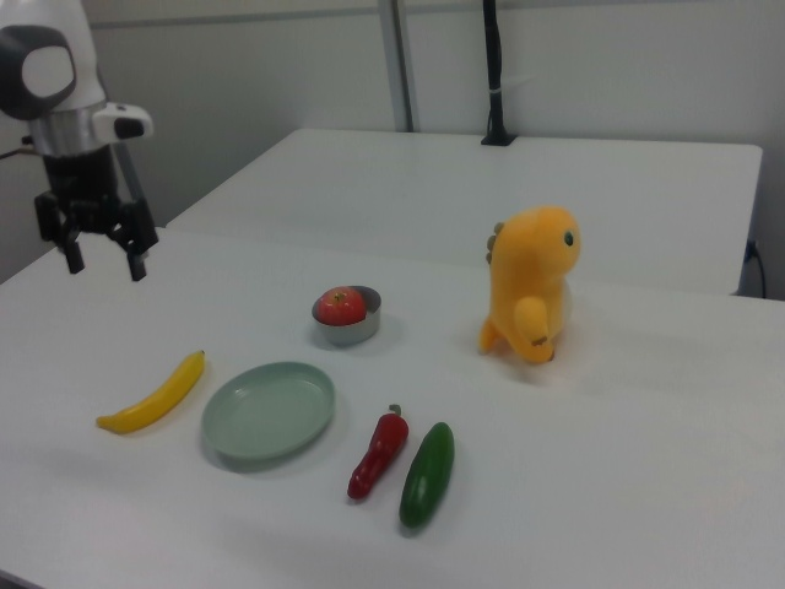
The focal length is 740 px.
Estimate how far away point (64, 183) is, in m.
0.849
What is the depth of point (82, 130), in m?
0.823
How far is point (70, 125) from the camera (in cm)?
81.4
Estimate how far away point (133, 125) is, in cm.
85.5
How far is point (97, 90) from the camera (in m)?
0.833
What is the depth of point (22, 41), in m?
0.711
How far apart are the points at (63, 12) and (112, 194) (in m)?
0.205
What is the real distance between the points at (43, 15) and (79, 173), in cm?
17.2
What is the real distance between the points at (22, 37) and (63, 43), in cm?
4.7
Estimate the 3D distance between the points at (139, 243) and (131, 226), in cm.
2.2
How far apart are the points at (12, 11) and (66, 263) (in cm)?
32.6
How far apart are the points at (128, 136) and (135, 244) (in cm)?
12.7
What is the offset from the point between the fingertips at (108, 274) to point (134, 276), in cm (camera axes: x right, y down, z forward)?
4.2, 0.4, -2.7
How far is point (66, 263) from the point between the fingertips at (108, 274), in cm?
5.6
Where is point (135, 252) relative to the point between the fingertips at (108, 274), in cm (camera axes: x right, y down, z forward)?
4.8, -2.6, -4.1
